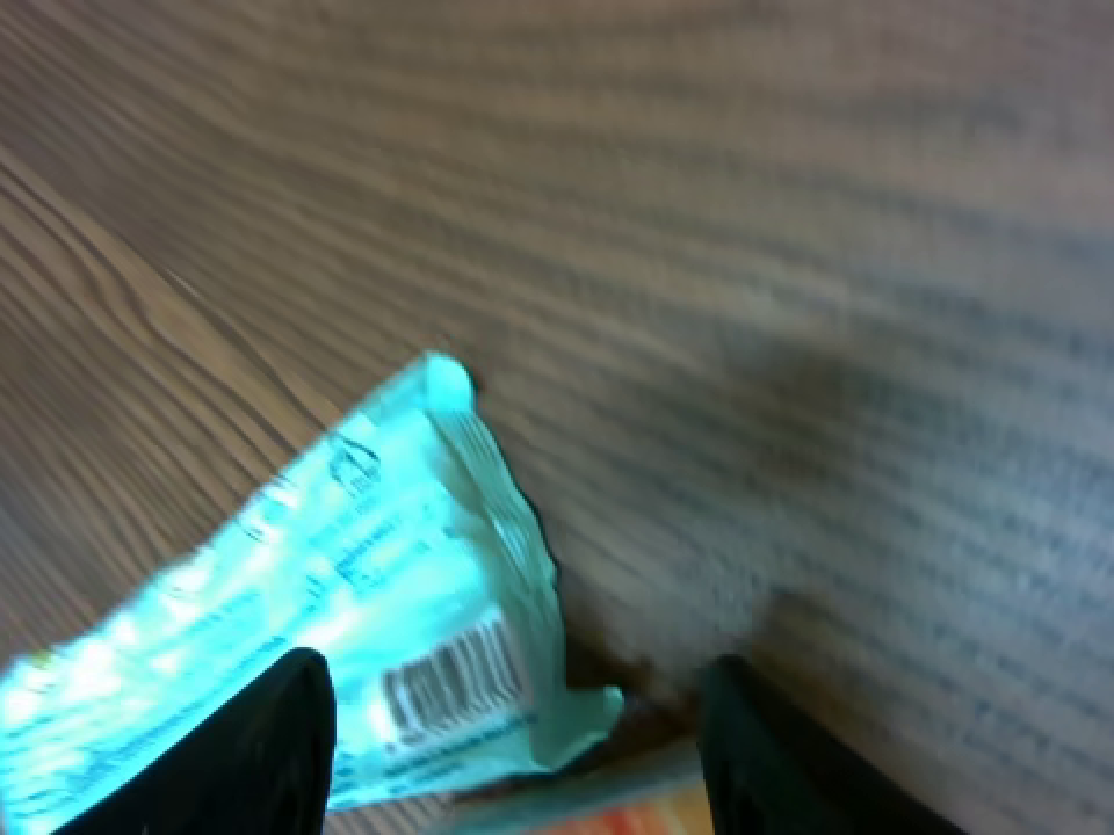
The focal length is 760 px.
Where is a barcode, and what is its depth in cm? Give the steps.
Pixel: (453, 685)
Edge pixels: (388, 708), (513, 658)
Span in the image = sqrt((513 - 388)^2 + (708 - 658)^2) = 135 px
True span: about 2.4 cm
Distance = focal length * true span / span in the image = 760 * 2.4 / 135 = 13.5 cm
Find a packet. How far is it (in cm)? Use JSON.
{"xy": [377, 564], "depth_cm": 13.6}
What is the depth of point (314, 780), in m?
0.087
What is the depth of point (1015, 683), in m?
0.120
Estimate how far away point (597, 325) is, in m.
0.153
